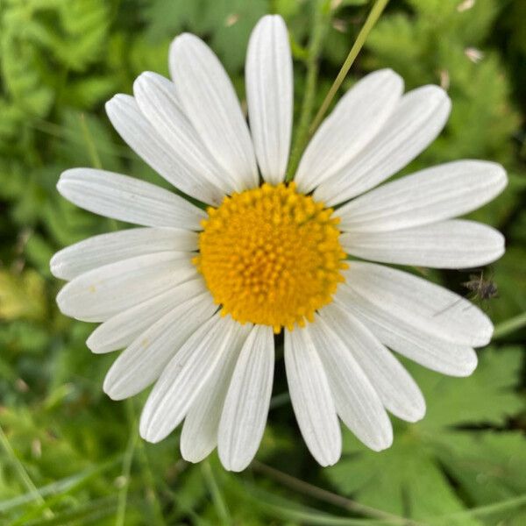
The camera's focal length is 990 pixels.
**What's the camera's distance to the point at <140, 369>? Report lengths in cm. Leave out the unit.**
10.8

**I want to know how far the white daisy at <275, 254> is from the white petal at <425, 197>. Report lengths in cm. Leave out the unit.**
1.6

**5.8 centimetres: is the white petal at <425, 197> farther than that from the camera?**
yes

**Can you tell if the white daisy is more than 20 centimetres away from the camera?**
no

**Judge whether the yellow disc floret lies more than 5 centimetres away from the camera.**
yes

**Let me know the depth of the point at <201, 219>. Report lengths in cm. Leave out the unit.**
10.8

**Compute the depth of the point at <99, 181> in camera coordinates. Report lengths in cm. Leave out the unit.**
10.4

